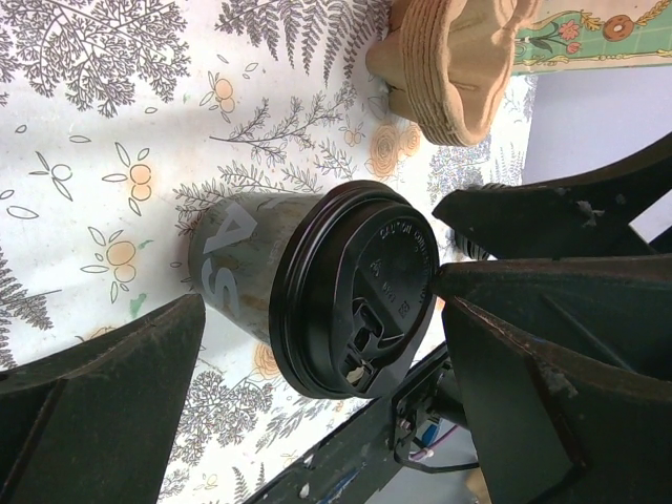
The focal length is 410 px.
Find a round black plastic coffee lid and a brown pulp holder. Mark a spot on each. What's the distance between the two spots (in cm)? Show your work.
Round black plastic coffee lid: pixel (353, 299), depth ~ 15.3 cm
Brown pulp holder: pixel (444, 58), depth ~ 23.1 cm
Gap across the image ~ 14.0 cm
Depth gap = 23.1 - 15.3 = 7.8 cm
Distance = sqrt(gap across the image**2 + depth gap**2) = sqrt(14.0**2 + 7.8**2) = 16.0 cm
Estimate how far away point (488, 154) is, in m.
0.488
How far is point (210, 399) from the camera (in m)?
0.244
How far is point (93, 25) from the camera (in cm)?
15.8
